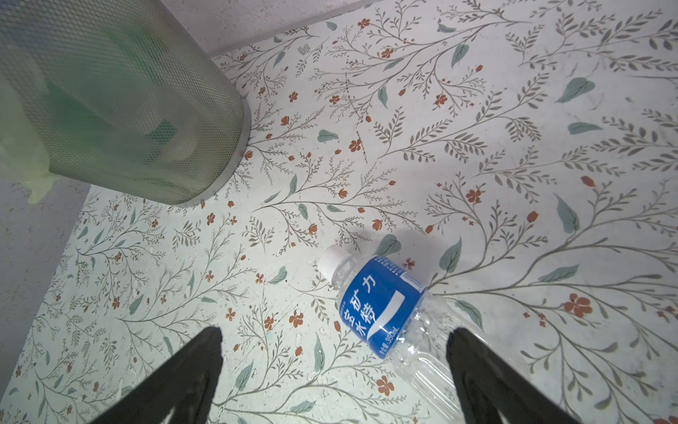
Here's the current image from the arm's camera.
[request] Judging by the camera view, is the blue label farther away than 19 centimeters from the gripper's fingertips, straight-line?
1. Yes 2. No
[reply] 2.
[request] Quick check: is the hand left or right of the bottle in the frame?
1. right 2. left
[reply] 2.
